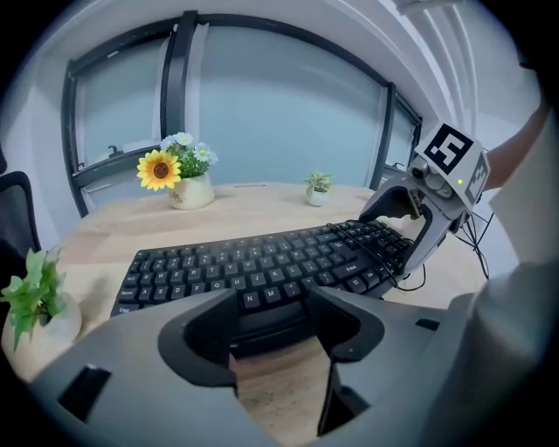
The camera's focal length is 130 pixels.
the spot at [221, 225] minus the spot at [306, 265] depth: 107 millimeters.
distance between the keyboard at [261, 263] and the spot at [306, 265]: 48 millimeters.
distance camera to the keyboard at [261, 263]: 136 millimeters.
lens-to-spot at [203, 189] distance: 294 millimeters.
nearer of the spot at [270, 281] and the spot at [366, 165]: The spot at [270, 281].
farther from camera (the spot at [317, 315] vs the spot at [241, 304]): The spot at [241, 304].
